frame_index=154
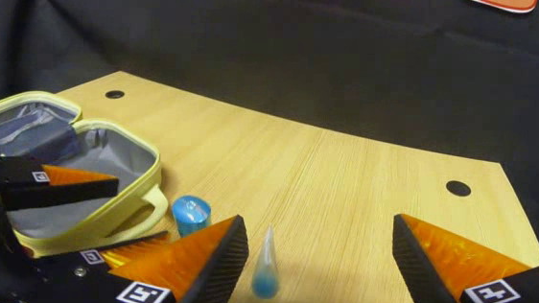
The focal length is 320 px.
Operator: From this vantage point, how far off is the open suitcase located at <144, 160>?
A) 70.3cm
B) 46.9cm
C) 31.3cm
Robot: B
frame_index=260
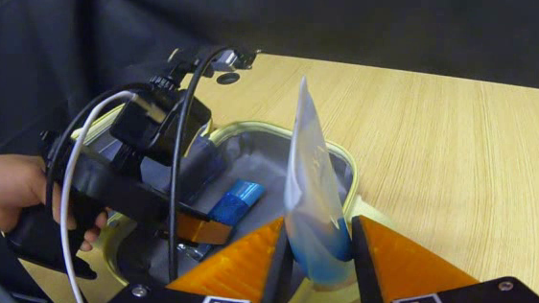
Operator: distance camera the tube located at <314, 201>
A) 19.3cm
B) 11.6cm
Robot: B
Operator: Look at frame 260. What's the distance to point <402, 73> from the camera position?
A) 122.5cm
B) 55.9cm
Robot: B
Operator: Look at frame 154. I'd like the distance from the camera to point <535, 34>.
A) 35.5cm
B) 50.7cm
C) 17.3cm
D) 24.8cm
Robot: A
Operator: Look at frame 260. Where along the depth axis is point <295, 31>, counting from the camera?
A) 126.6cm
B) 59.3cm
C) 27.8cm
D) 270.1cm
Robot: B
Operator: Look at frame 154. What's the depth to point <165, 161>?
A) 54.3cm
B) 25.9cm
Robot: A
